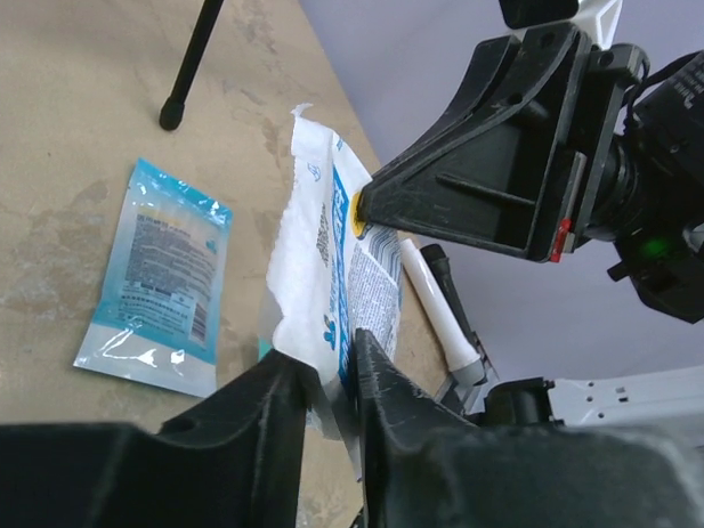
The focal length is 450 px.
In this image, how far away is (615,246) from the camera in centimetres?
28.0

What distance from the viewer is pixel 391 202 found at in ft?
0.55

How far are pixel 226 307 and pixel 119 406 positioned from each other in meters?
0.12

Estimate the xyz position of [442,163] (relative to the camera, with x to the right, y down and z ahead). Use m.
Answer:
(0.036, -0.040, 0.176)

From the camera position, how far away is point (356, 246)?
15.9 centimetres

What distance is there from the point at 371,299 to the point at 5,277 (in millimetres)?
222

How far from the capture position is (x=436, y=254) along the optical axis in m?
0.71

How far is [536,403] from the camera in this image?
46.1 centimetres

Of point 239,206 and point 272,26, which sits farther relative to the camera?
point 272,26

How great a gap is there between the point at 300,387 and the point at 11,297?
0.24 m

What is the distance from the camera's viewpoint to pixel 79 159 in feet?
1.04

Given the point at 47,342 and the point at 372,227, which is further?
the point at 47,342

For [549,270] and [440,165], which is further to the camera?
[549,270]

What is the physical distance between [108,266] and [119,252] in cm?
1.4

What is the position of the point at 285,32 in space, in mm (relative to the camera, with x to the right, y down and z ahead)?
(-103, -362, 693)

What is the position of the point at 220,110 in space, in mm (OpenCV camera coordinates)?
(-140, -165, 476)

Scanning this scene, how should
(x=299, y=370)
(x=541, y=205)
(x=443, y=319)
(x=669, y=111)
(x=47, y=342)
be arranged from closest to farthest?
(x=299, y=370), (x=541, y=205), (x=669, y=111), (x=47, y=342), (x=443, y=319)

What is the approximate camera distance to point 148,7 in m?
0.45

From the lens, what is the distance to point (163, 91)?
0.42m

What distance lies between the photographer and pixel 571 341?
2.385 ft

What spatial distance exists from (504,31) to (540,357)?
53.3 centimetres

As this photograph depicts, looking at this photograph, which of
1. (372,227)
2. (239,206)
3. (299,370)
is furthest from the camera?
(239,206)

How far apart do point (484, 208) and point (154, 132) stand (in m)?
0.31
